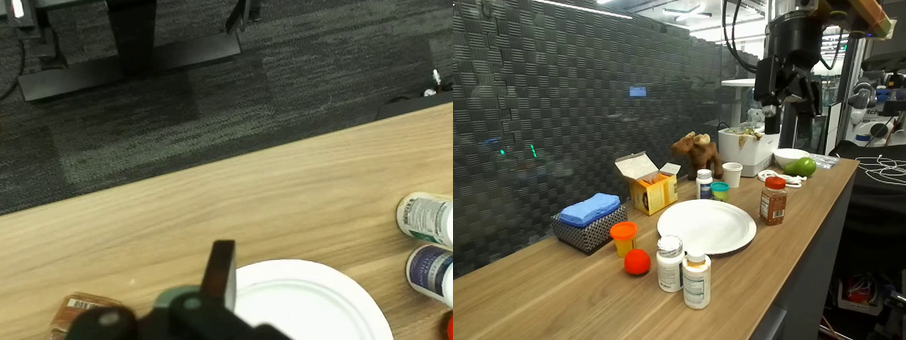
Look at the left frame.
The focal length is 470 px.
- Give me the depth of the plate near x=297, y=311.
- Estimated at 15.4 in.
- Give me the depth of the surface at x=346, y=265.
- Estimated at 15.8 in.
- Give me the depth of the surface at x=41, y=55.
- Estimated at 53.7 in.
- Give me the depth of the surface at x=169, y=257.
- Estimated at 14.9 in.
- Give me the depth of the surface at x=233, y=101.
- Estimated at 58.2 in.
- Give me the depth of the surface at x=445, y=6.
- Estimated at 62.2 in.
